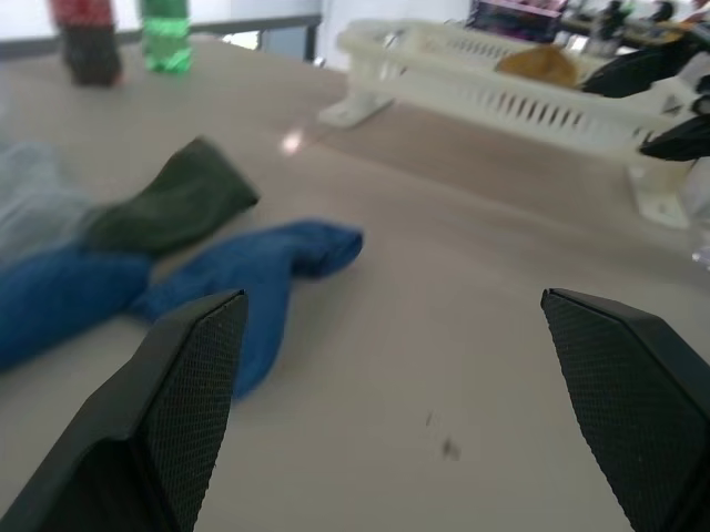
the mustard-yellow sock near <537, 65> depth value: 40.6 centimetres
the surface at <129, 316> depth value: 22.8 centimetres
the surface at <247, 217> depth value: 31.5 centimetres
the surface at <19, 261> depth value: 21.8 centimetres
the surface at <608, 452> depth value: 7.7 centimetres
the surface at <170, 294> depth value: 22.6 centimetres
